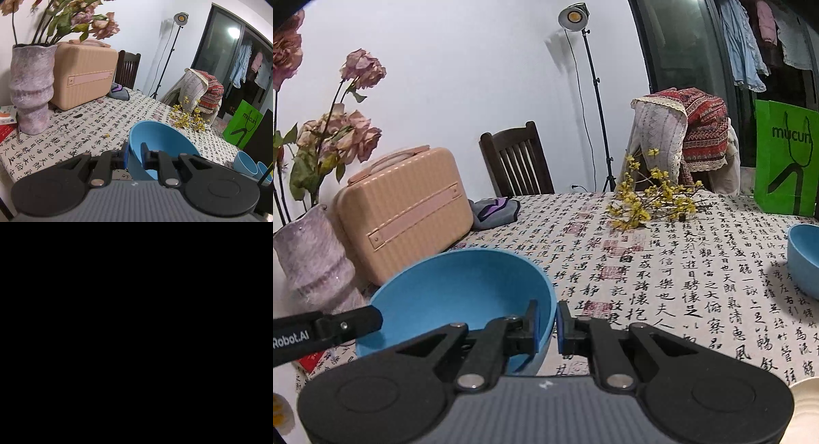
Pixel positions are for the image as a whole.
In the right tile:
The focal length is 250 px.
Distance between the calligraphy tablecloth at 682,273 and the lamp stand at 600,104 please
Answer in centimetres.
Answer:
Around 156.5 centimetres
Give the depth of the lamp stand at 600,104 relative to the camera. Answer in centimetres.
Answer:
Around 153.6 centimetres
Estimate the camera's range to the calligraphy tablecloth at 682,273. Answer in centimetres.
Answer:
Around 36.1 centimetres
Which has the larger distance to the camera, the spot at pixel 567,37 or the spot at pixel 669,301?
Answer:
The spot at pixel 567,37
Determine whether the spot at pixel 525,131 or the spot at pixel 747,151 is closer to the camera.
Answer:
The spot at pixel 525,131
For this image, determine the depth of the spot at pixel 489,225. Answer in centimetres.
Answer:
Around 65.7 centimetres
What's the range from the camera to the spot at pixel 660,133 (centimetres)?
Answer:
Around 91.0 centimetres
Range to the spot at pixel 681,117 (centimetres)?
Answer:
Around 83.2 centimetres
